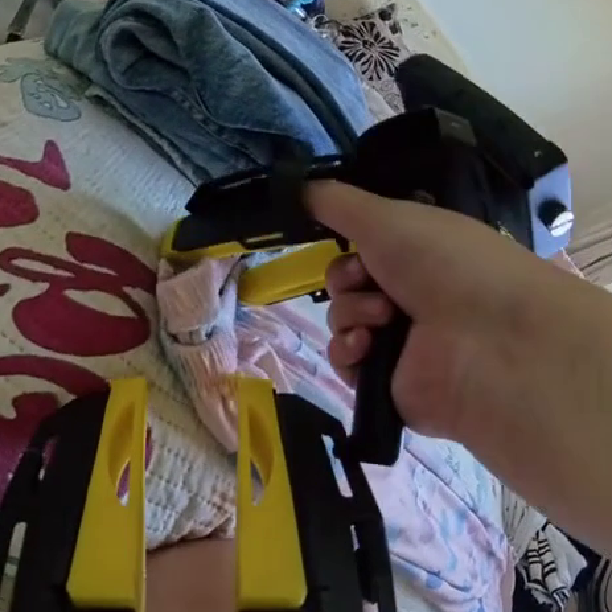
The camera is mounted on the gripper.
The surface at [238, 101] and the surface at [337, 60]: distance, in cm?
28.0 cm
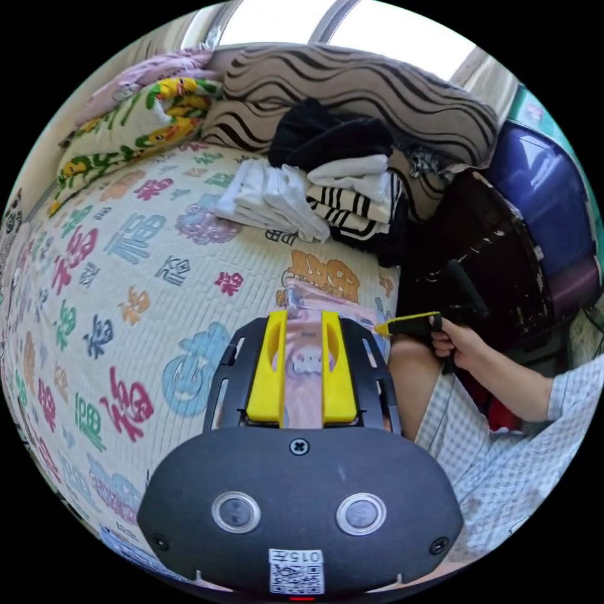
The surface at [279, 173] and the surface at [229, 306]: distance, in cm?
32.2 cm
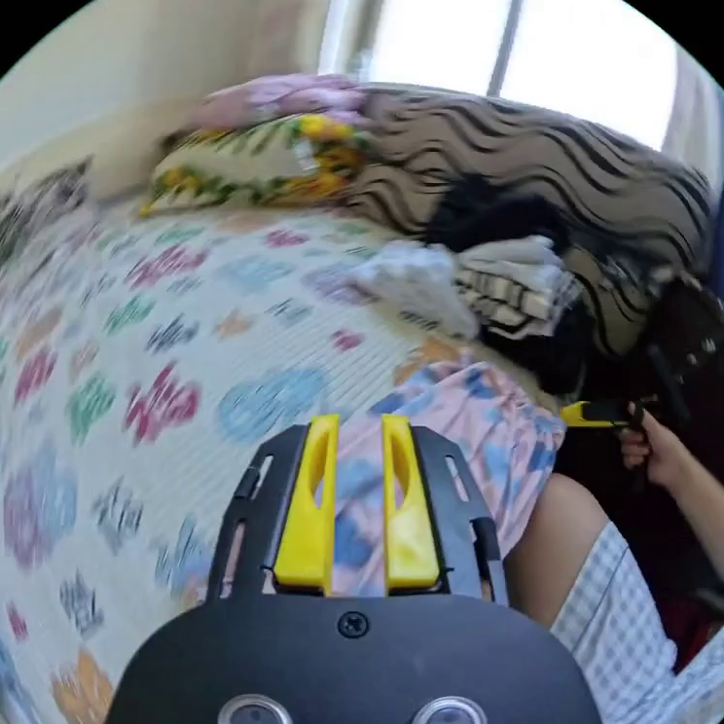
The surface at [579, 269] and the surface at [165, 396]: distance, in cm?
97.7 cm
